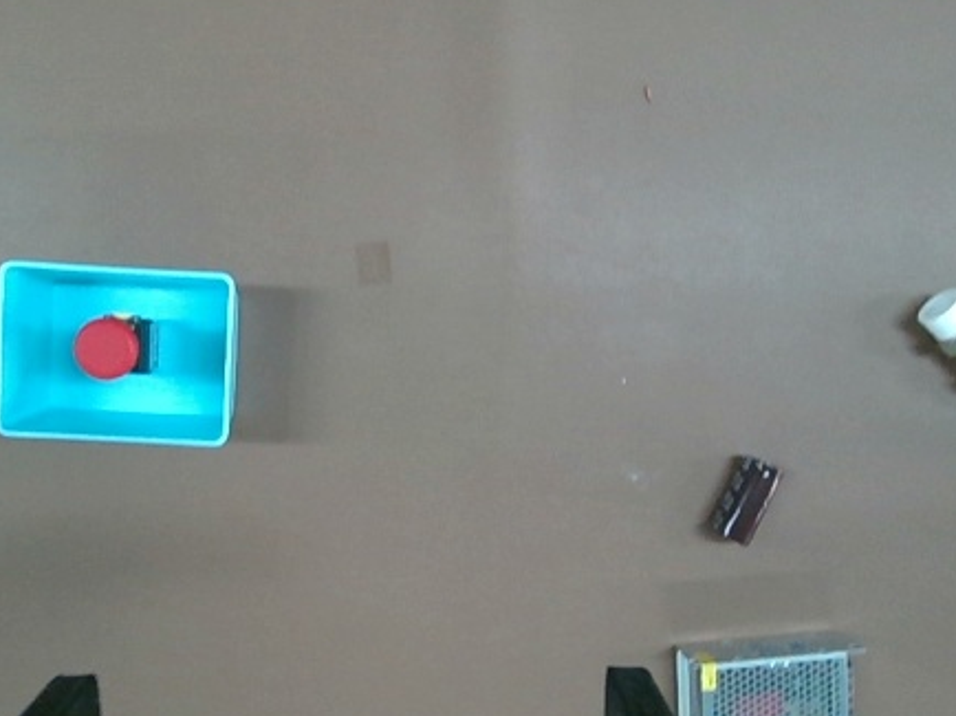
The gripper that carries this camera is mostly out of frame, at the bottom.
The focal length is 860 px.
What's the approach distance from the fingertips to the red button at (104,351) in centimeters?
roughly 35.8 cm
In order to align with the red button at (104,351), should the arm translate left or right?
left
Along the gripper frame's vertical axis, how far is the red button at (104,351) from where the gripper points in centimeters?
up by 4.1 cm
